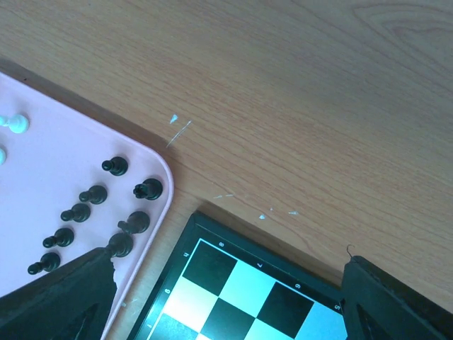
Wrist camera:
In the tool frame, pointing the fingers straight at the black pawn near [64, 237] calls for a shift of 13.6 cm left and 7.5 cm down.
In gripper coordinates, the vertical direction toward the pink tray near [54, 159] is down.
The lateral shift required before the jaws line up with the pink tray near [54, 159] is 15.0 cm left.
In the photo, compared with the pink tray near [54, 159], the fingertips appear lower.
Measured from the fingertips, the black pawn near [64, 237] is 18.7 cm away.
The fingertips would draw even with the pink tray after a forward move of 13.9 cm.
